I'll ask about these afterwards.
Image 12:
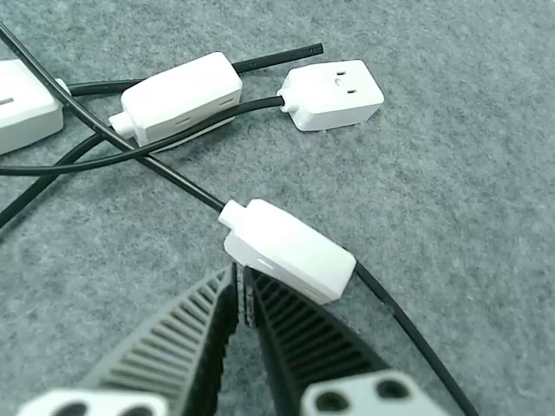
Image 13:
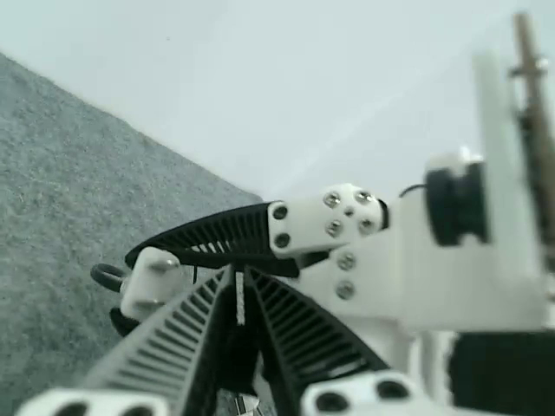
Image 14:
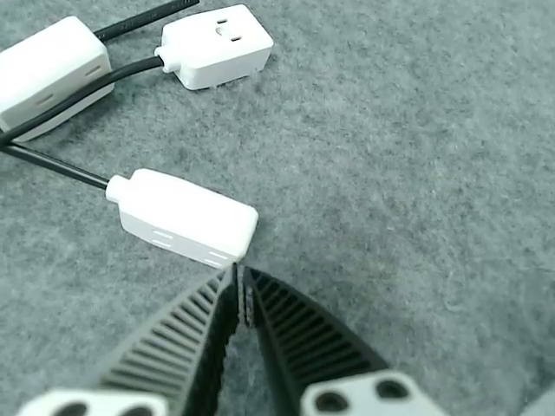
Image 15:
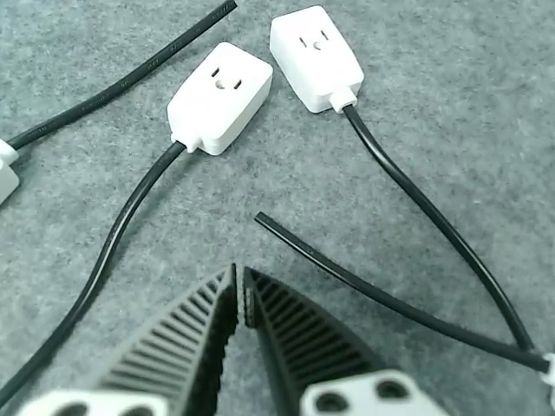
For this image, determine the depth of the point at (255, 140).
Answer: The range from the camera to the point at (255, 140) is 7.6 inches.
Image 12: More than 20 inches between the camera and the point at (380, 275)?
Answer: No.
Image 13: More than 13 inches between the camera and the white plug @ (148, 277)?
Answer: No.
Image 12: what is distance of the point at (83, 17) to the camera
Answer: From the lens, the point at (83, 17) is about 7.7 inches away.
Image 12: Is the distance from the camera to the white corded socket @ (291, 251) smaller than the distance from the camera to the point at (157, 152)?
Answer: Yes.
